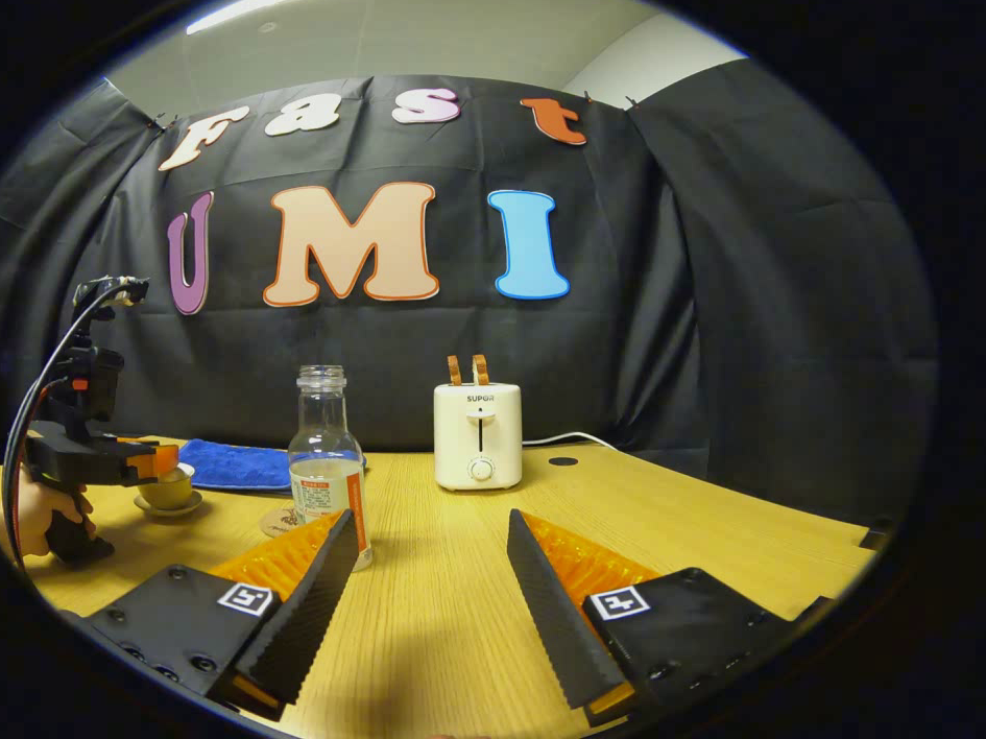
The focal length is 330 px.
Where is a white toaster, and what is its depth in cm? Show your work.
Pixel: (476, 408)
Edge pixels: (434, 436), (522, 436)
Apparent span = 522 - 434 = 88 px
True span ~ 12.6 cm
Depth = focal length * true span / apparent span = 330 * 12.6 / 88 = 47.2 cm
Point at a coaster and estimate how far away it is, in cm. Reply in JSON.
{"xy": [281, 518], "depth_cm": 33.3}
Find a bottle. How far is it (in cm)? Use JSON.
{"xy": [322, 448], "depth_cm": 24.3}
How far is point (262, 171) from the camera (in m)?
0.639
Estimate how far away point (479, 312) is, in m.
0.683
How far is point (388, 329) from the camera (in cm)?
66.9
